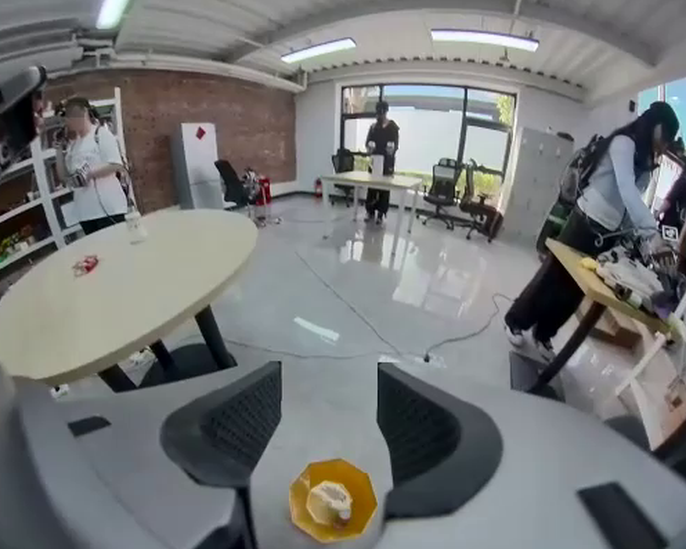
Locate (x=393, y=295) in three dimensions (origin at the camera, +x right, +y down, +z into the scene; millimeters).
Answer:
(424, 177, 1755)

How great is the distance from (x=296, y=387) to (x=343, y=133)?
5.076 meters

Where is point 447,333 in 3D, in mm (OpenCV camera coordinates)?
(737, 423, 1397)

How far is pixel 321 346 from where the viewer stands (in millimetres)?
1274

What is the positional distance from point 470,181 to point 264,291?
10.948 ft

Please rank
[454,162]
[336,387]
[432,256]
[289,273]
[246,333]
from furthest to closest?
[454,162] > [432,256] > [289,273] > [246,333] > [336,387]

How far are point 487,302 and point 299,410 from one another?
1.751m

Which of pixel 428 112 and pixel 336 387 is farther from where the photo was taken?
pixel 428 112

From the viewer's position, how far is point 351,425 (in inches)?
34.48

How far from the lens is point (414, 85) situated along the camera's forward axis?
318.1 centimetres

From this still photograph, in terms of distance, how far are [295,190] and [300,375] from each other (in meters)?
5.185

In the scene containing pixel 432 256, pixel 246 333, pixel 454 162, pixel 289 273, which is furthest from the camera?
pixel 454 162

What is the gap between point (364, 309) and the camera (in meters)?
1.597

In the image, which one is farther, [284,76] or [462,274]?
[284,76]

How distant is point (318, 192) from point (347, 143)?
1.390 meters

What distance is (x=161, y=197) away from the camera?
8.235 ft

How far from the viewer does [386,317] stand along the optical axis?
5.003 ft

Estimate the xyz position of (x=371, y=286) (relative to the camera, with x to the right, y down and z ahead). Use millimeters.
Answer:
(248, 111, 1841)

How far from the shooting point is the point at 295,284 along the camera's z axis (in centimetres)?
181.2

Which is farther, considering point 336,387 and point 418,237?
point 418,237

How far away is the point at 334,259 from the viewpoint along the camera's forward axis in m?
2.245

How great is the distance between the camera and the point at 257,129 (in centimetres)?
362.6

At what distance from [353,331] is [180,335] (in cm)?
119.5
